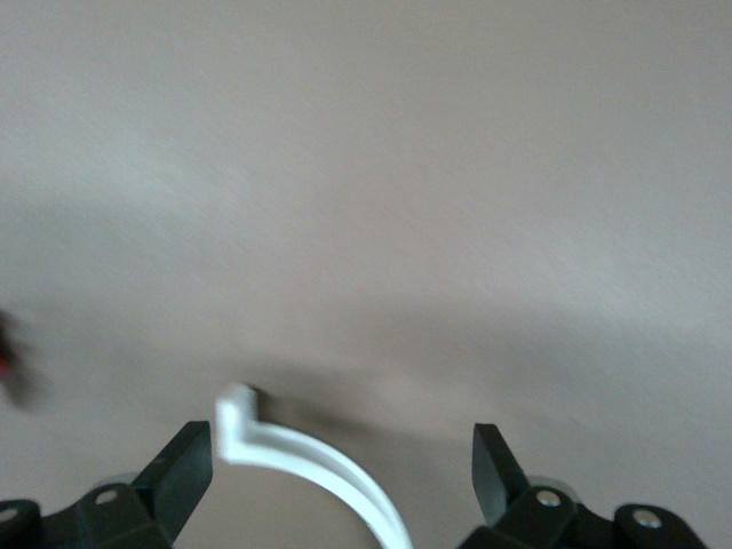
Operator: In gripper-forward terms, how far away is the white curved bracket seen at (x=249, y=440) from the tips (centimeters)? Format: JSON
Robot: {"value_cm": 2.4}
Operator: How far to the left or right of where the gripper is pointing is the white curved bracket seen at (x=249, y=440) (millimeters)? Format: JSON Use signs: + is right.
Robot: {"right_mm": -41}
